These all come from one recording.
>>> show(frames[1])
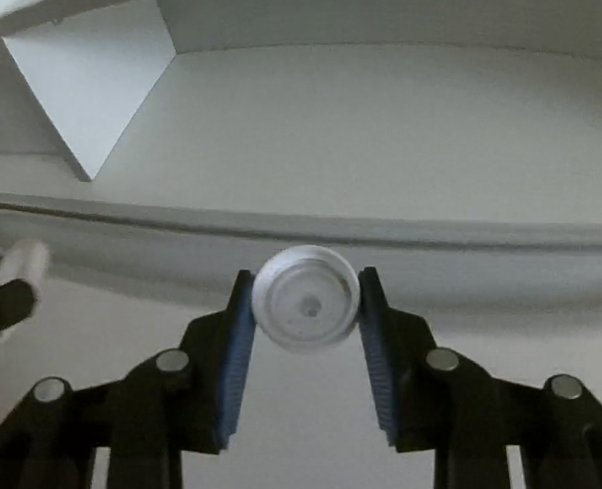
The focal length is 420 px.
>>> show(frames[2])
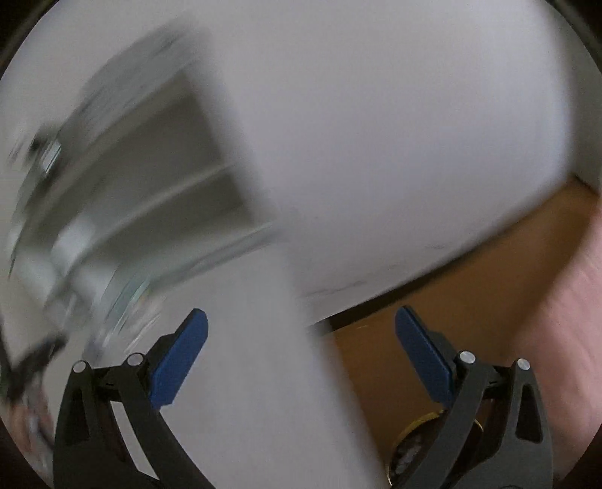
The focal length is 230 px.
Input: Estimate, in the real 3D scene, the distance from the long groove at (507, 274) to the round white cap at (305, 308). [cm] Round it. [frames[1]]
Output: 11 centimeters.
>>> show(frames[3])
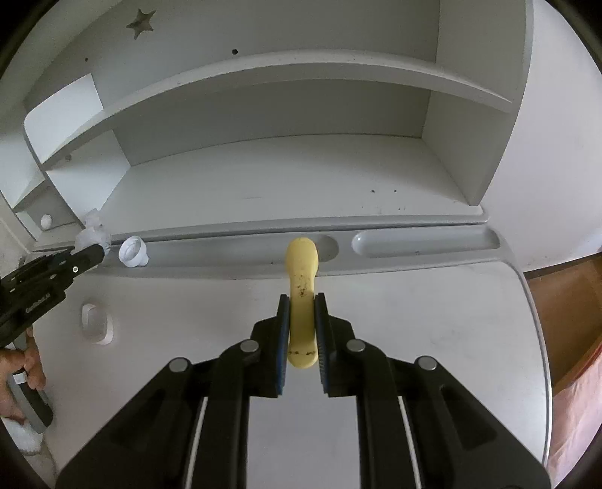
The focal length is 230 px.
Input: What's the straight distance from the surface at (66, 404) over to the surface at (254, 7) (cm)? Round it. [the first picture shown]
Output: 30 centimeters.
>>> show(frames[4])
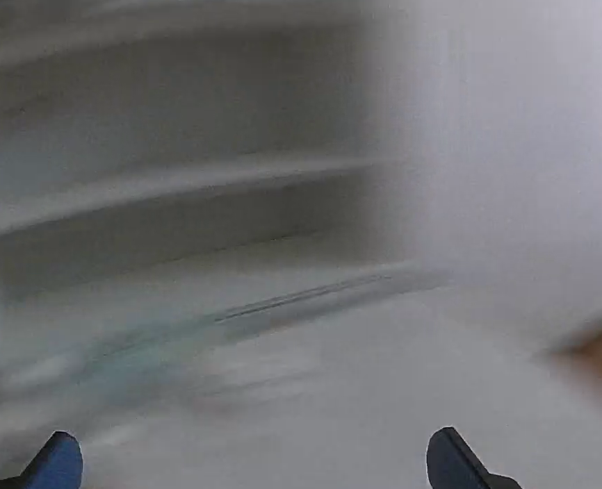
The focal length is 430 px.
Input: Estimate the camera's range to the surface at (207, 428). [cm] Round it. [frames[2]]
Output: 16 centimeters.
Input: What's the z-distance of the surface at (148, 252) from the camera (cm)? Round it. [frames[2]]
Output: 53 centimeters.
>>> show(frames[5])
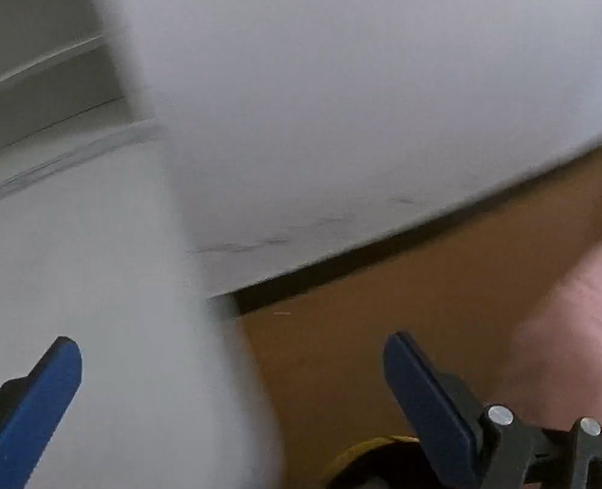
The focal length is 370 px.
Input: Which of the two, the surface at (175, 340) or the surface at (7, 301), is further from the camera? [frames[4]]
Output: The surface at (7, 301).
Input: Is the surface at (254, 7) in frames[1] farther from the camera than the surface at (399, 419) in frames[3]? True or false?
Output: True.
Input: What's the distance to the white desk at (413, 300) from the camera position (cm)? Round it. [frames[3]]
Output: 15 centimeters.
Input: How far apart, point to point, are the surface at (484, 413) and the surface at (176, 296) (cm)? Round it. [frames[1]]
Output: 16 centimeters.
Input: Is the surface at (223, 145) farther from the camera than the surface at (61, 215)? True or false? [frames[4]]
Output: True.
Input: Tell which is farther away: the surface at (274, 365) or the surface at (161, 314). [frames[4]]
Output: The surface at (161, 314).
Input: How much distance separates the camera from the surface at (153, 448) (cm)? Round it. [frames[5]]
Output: 13 centimeters.
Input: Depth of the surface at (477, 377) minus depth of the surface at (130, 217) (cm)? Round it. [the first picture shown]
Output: -16 centimeters.
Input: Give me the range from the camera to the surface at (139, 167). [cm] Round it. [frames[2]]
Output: 43 centimeters.
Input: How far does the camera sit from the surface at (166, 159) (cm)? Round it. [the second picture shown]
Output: 45 centimeters.
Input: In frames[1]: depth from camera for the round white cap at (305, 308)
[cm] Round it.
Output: 11 centimeters.
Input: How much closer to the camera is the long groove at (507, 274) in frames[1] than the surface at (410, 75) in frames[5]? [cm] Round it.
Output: 58 centimeters.
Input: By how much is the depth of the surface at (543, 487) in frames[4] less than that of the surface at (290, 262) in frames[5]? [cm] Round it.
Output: 70 centimeters.
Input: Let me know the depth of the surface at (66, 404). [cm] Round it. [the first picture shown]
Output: 7 centimeters.
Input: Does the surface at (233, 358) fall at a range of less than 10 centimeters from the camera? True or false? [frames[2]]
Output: False.
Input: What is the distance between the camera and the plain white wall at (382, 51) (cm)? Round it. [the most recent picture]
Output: 68 centimeters.
